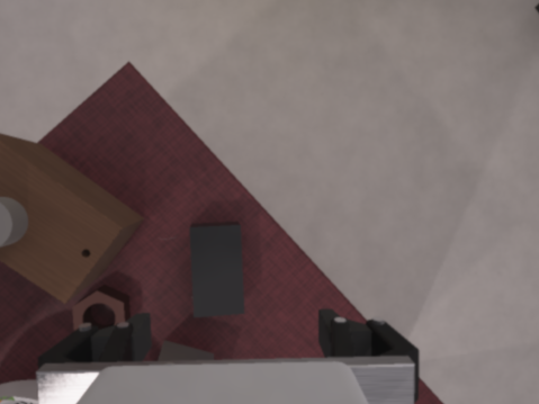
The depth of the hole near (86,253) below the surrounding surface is 8mm.
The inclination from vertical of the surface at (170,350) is 0°.
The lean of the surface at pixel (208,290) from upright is 90°.
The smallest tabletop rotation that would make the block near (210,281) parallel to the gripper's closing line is 89°.
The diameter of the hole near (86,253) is 5mm.
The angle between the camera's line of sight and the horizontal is 81°.
